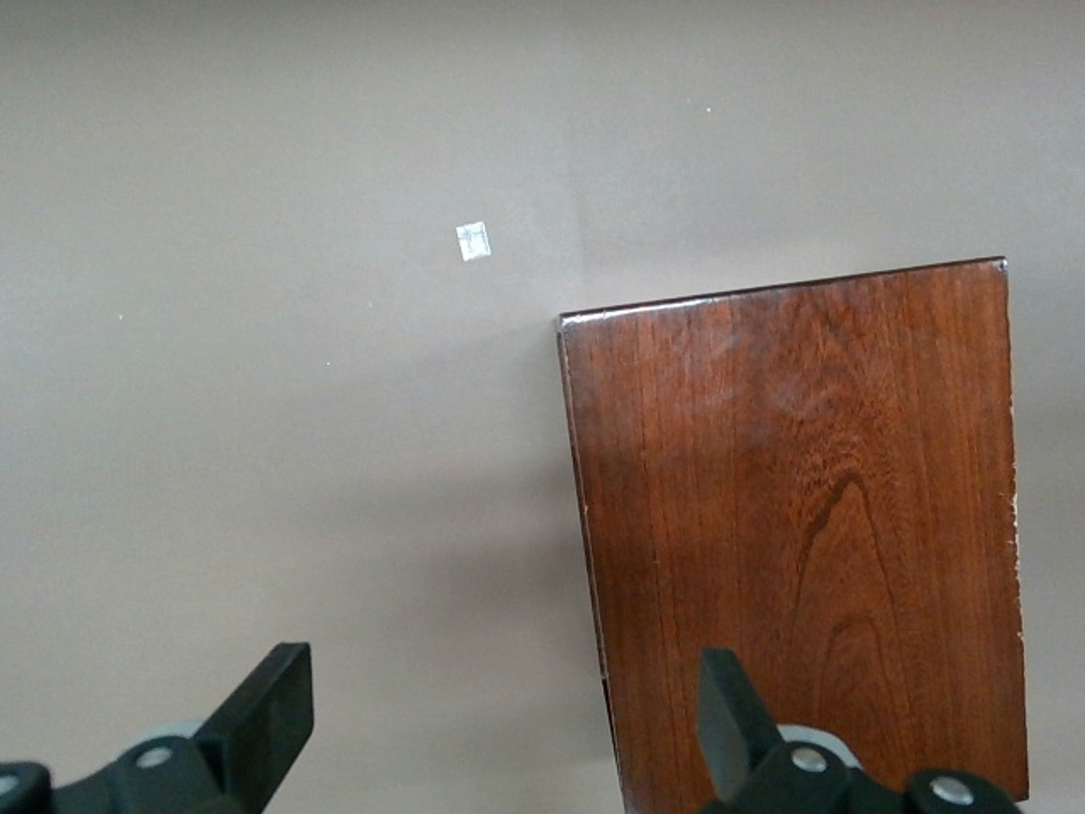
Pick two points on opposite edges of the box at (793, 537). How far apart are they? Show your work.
Physical span ≈ 25.6 cm
Opposite edges: (585, 547), (1014, 527)
Apparent span = √((1014 - 585)² + (547 - 527)²) = 429 px
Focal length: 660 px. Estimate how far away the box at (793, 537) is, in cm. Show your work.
Distance from the camera = focal length · physical span / apparent span = 660 · 25.6 / 429 = 39.4 cm
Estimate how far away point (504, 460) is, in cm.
58.5
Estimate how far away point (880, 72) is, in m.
0.552
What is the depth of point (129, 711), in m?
0.605
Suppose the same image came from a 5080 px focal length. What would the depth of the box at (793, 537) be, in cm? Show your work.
Distance from the camera = focal length · physical span / apparent span = 5080 · 25.6 / 429 = 303.1 cm
